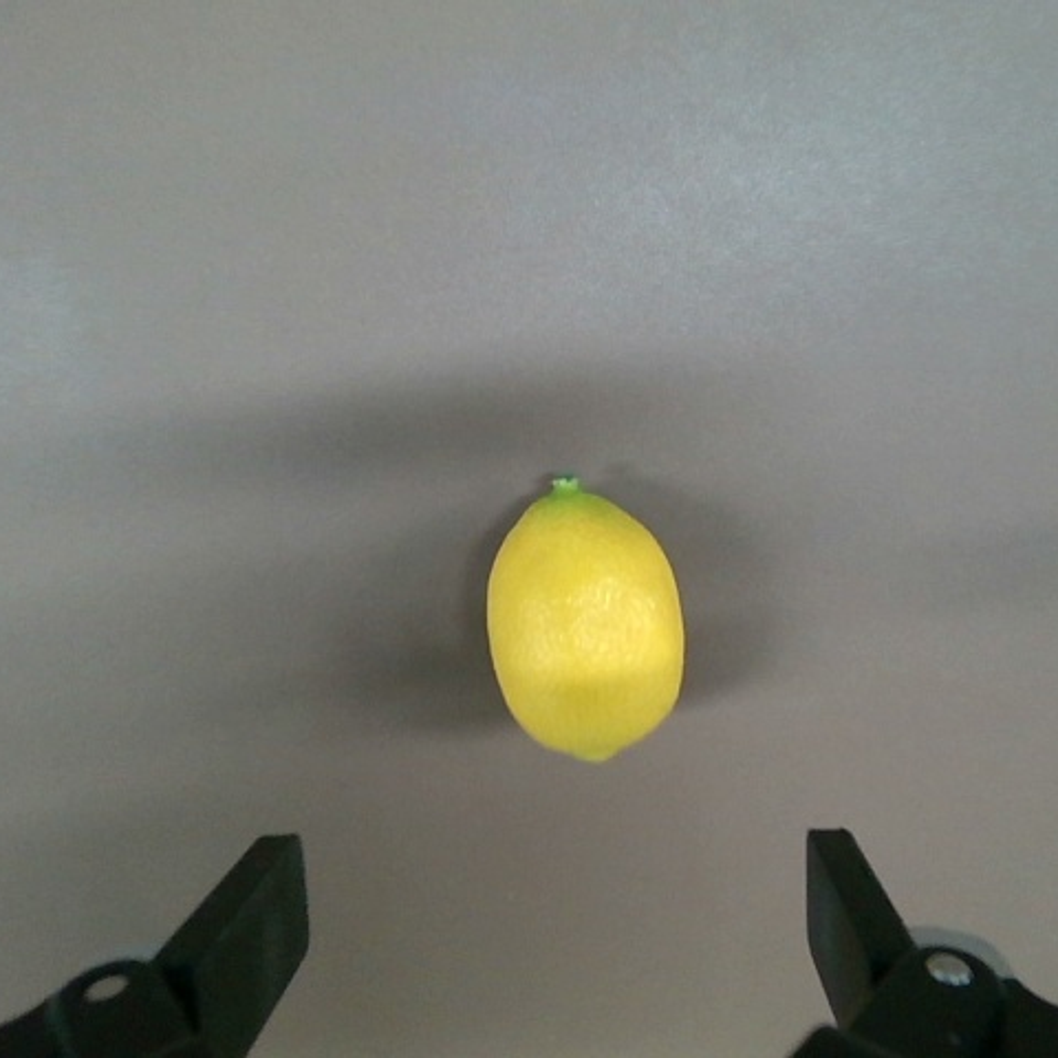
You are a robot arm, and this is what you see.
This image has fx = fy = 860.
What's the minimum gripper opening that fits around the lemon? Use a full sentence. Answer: A gripper closing on the lemon needs an opening of about 73 millimetres.
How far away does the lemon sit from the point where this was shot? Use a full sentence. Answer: The z-distance from the camera to the lemon is 254 millimetres.
